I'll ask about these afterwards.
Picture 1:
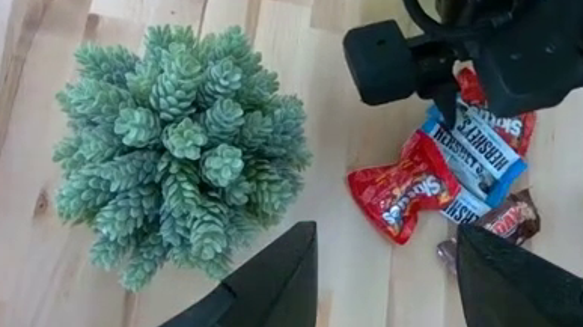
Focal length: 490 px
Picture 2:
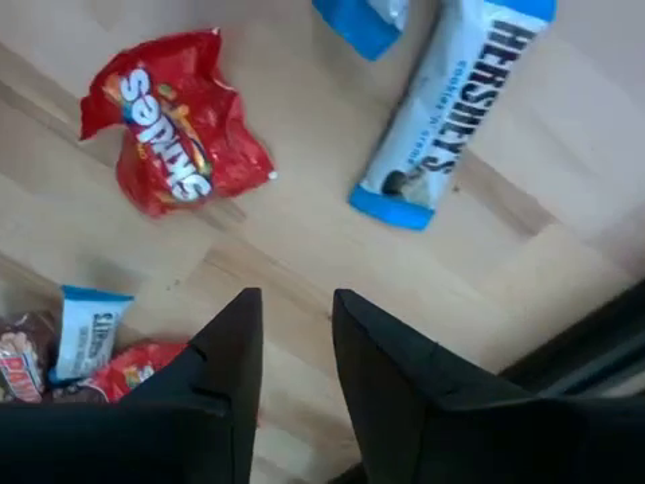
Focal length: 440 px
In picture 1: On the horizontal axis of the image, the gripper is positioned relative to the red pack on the left.
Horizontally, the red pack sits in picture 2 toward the left.
